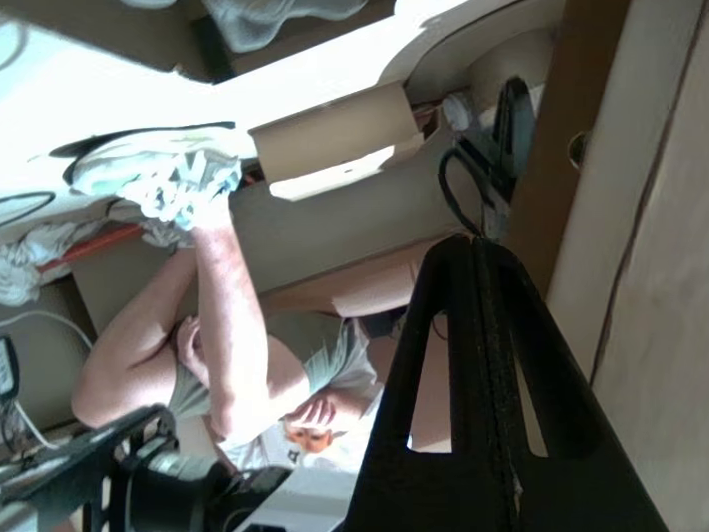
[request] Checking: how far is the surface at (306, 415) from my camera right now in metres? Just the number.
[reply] 1.26
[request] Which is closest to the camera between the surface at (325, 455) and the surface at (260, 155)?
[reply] surface at (260, 155)
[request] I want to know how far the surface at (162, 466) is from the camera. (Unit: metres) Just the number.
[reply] 0.59
